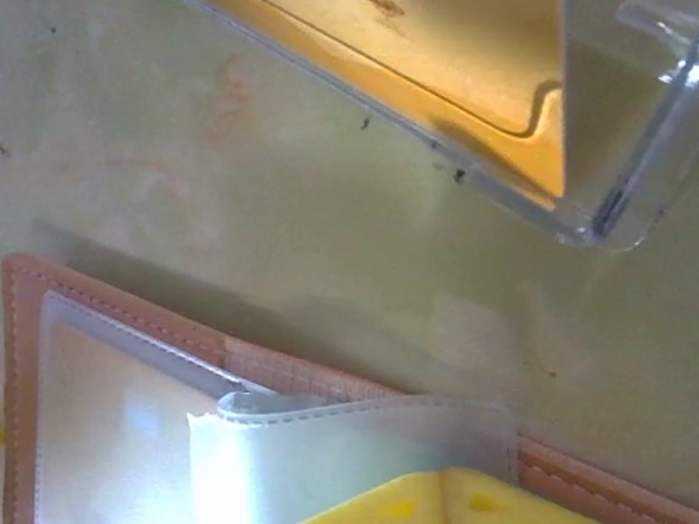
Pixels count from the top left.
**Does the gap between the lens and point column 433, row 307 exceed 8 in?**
No.

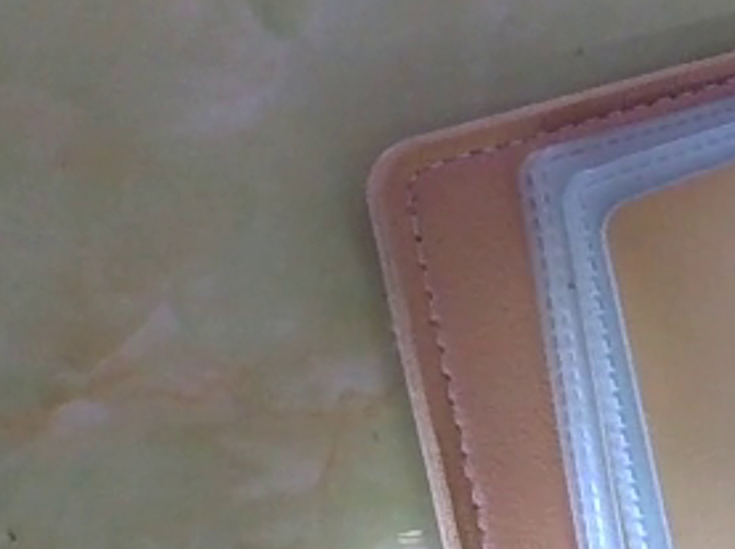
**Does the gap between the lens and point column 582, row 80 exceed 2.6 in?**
Yes.

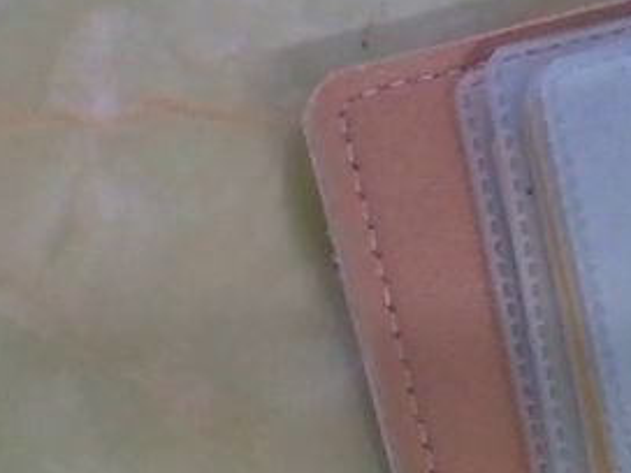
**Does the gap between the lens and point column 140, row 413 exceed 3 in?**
Yes.

